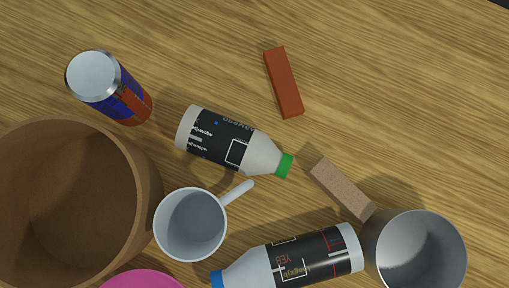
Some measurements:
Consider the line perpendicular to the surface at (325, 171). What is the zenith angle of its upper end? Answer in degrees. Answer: 0
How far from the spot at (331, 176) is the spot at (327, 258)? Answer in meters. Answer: 0.094
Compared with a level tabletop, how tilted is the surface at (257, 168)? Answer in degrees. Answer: 51
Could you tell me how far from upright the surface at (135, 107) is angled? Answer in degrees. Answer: 0
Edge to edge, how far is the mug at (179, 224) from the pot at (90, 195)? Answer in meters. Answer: 0.010
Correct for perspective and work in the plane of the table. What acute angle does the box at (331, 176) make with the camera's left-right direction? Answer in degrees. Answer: 44
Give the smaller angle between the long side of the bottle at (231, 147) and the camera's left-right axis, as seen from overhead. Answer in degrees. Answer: 22
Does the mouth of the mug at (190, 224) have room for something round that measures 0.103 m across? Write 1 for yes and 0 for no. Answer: 0
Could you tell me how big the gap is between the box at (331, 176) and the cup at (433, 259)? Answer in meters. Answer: 0.009
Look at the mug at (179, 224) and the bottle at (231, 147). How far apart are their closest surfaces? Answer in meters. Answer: 0.008
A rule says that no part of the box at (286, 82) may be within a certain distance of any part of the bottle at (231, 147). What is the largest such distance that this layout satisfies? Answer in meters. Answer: 0.034
